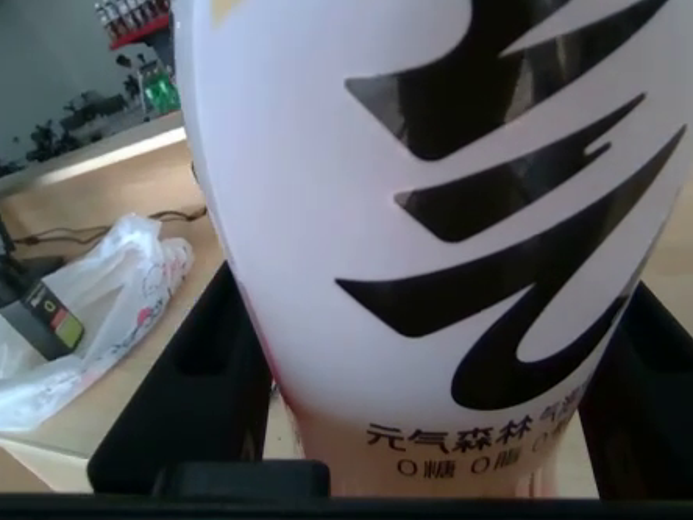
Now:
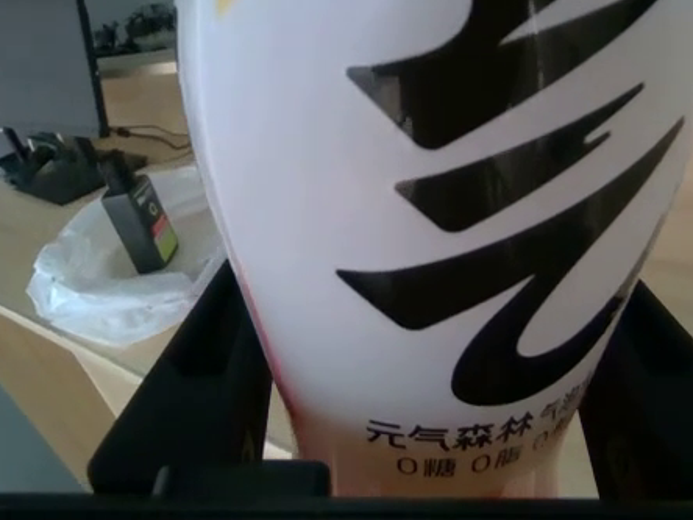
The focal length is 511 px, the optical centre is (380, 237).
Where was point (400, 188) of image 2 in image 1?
moved
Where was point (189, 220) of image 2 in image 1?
[94, 306]
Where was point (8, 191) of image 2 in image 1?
out of view
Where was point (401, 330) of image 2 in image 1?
moved
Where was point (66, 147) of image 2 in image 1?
out of view
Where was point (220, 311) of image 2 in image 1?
on the gripper
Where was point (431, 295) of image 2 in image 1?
on the gripper
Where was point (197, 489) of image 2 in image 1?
on the gripper
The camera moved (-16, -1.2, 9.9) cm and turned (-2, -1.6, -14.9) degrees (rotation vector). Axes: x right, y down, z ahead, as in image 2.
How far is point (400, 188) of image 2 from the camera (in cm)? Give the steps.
In image 1: it moved, so can't triangulate
Estimated depth ~ 5.7 cm
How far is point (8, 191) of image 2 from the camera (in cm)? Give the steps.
In image 1: out of view, so can't triangulate
Estimated depth ~ 97.0 cm
